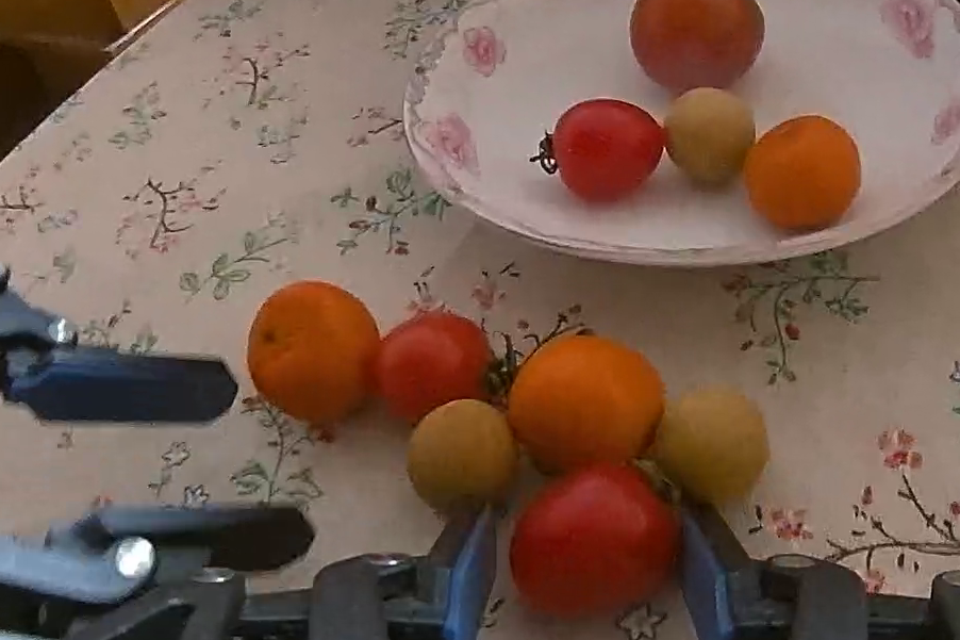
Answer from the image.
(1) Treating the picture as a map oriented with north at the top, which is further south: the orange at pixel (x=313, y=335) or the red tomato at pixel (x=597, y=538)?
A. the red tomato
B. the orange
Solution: A
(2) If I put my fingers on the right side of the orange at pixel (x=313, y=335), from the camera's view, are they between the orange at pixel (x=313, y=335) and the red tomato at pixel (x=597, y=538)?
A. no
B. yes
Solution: B
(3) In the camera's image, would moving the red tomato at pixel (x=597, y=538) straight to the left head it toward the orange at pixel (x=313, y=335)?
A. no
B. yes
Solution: B
